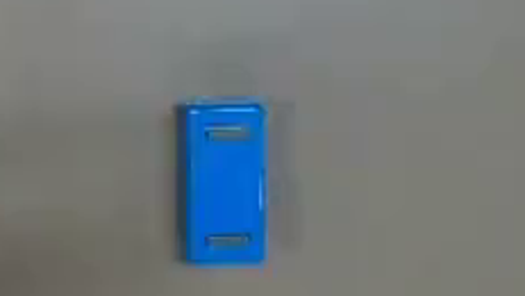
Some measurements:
length the blue eraser please
I need it in centimeters.
~10.8 centimeters
How much distance separates the camera from the blue eraser, in centimeters?
~58.4 centimeters
Does the blue eraser fit in 10 centimeters of space side to side? True or false?
true
